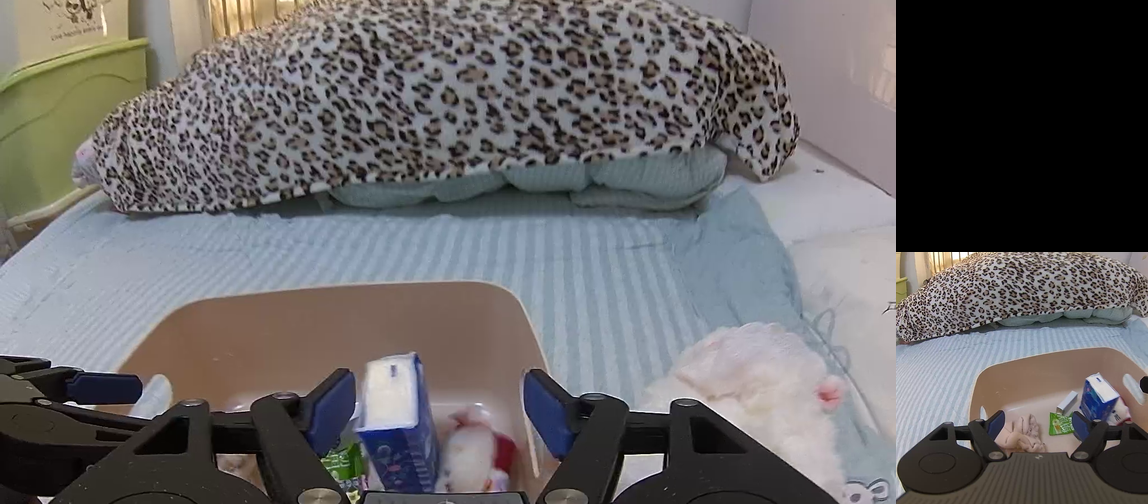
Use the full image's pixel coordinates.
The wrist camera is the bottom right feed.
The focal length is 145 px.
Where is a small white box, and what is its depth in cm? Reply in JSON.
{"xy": [1067, 402], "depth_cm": 28.6}
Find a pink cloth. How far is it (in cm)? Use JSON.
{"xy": [1019, 436], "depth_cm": 19.8}
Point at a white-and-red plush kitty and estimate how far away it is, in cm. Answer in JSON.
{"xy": [1121, 411], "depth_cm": 24.6}
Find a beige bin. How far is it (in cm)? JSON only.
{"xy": [1039, 368], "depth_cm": 27.8}
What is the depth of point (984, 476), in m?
0.045
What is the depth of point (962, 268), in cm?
46.9
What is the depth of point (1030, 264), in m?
0.443
